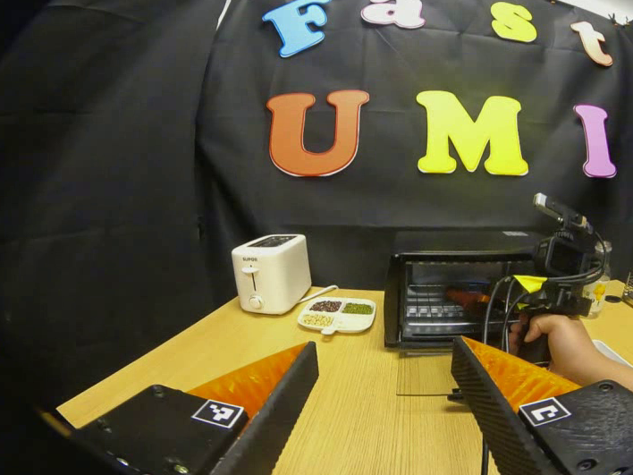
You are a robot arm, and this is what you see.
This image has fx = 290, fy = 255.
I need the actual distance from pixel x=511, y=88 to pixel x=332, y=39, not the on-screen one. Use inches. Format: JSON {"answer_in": 23.3}
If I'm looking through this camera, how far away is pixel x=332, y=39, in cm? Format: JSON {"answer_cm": 69.5}
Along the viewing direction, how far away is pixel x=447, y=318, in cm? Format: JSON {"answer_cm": 40.8}
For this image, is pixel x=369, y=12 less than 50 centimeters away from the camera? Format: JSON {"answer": false}
